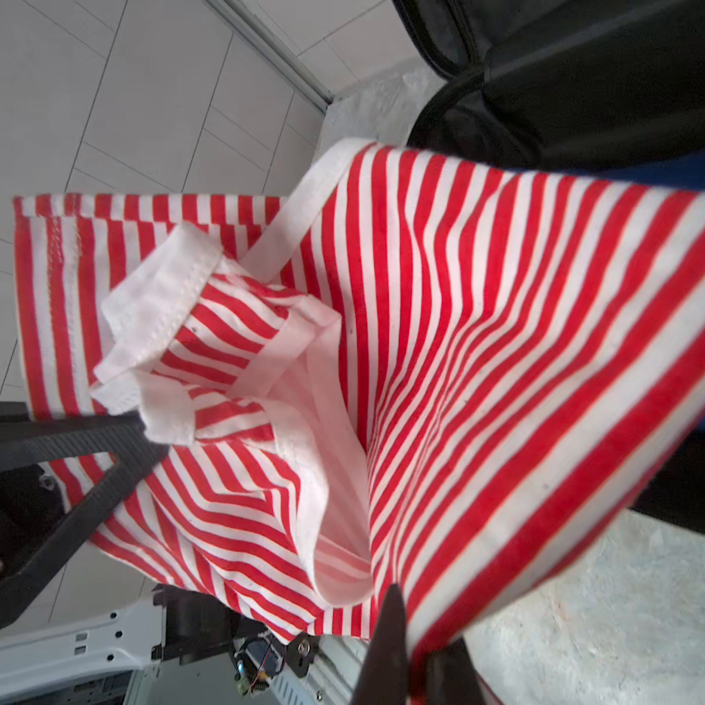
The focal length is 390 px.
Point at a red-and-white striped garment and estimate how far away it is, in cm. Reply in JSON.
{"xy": [557, 309], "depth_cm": 9.5}
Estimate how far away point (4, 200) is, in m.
0.538
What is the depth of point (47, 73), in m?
0.548
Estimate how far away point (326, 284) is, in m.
0.148
